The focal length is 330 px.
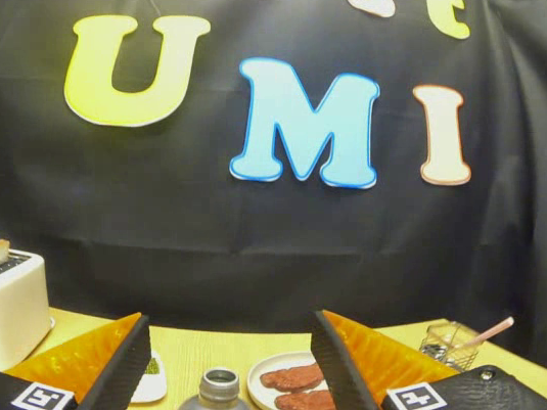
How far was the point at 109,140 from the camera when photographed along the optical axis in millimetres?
578

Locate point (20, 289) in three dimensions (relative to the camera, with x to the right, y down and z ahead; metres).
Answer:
(-0.332, 0.139, 0.342)

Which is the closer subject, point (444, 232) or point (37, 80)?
point (37, 80)

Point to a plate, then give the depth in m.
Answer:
(271, 398), 0.339 m

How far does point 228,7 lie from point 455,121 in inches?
25.86

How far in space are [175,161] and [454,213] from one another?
2.239 feet

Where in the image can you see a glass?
(448,342)

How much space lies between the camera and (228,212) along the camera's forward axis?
636 millimetres

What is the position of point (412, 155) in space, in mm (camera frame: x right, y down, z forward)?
(330, -127, 737)

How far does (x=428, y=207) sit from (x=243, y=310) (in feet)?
1.649

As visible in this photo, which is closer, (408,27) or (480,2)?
(408,27)

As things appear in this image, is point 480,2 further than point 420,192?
Yes

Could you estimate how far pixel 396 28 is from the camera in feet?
2.422

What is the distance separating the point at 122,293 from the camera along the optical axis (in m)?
0.596

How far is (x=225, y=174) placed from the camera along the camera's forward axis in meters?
0.632

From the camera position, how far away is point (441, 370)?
9.0 cm

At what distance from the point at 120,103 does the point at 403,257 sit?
721 mm

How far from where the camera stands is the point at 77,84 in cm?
55.2

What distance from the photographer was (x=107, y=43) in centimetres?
56.5
